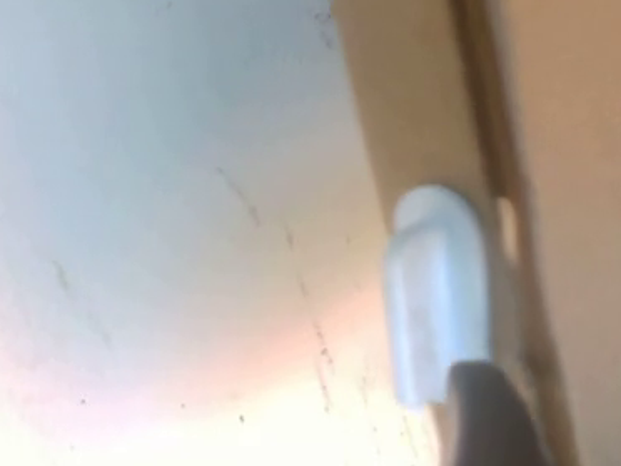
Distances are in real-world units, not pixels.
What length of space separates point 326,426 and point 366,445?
0.077 feet

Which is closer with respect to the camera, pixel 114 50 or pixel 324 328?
pixel 114 50

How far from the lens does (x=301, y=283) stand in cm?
33.0

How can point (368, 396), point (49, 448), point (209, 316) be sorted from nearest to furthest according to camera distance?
1. point (49, 448)
2. point (209, 316)
3. point (368, 396)

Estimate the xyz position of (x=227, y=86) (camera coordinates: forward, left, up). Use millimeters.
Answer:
(309, 25, 45)

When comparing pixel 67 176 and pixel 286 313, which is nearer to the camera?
pixel 67 176

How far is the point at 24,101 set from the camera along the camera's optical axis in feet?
0.829

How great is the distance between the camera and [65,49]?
26.3cm

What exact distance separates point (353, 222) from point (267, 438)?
83 mm

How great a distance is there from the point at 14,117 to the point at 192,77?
0.064m

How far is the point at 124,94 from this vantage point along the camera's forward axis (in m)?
0.278

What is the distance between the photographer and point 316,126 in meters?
0.340

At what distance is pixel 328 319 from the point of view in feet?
1.114

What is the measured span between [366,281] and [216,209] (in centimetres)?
7.6

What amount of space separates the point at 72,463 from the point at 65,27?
11.4 centimetres

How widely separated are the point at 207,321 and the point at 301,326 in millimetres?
42

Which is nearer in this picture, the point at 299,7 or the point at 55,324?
the point at 55,324

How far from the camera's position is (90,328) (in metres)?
0.264

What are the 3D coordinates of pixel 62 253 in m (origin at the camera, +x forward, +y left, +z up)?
(0.259, 0.064, -0.005)

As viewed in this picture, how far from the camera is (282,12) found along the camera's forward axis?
32.9cm

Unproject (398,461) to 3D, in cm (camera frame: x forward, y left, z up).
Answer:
(36.5, -3.2, -8.3)

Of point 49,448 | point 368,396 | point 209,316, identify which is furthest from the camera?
point 368,396

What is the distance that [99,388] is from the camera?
0.266 metres
